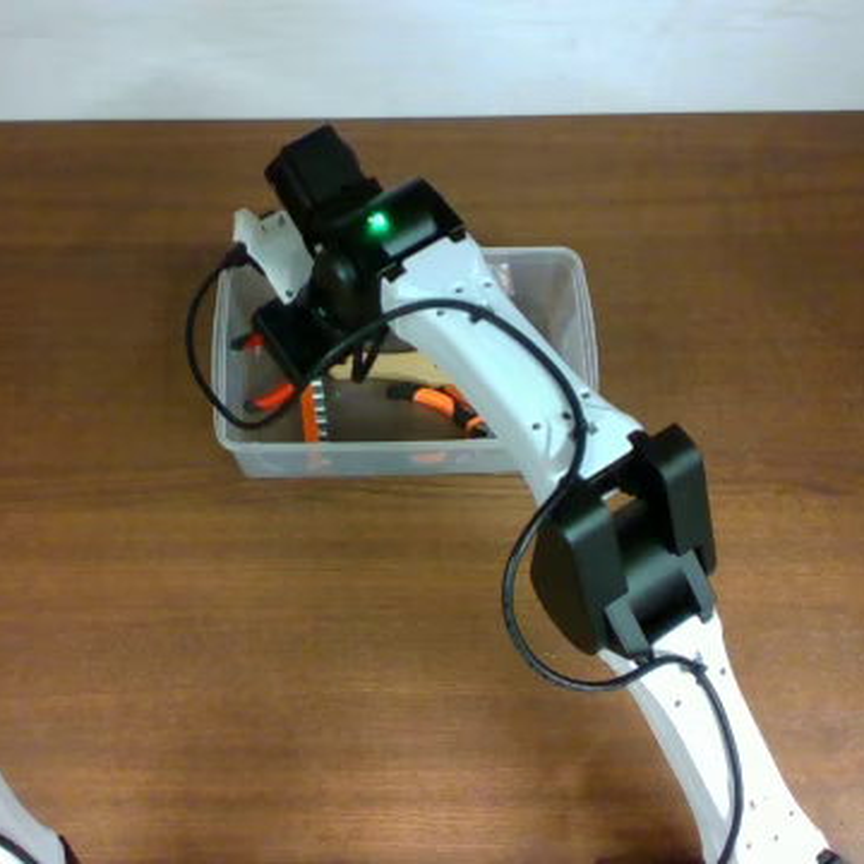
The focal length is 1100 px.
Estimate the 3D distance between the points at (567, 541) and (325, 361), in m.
0.315
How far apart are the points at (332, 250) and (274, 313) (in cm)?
15.2
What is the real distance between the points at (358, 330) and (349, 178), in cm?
11.4
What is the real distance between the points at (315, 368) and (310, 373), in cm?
0.6
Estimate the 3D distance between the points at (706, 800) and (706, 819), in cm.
2.5
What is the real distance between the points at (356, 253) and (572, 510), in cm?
21.1
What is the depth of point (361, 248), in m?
0.662
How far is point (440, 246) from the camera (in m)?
0.660
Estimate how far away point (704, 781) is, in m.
0.651
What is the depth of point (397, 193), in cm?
68.4
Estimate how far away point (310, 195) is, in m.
0.740
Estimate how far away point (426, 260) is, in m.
0.656
